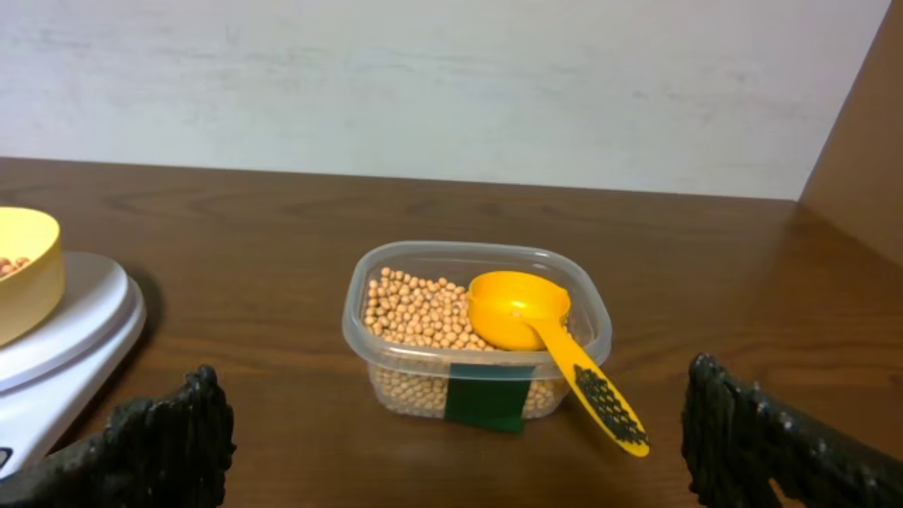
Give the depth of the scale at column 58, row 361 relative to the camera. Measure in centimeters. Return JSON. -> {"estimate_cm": 26.6}
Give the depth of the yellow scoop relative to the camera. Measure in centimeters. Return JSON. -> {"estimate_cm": 28.2}
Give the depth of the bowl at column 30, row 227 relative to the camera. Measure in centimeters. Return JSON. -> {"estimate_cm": 30.5}
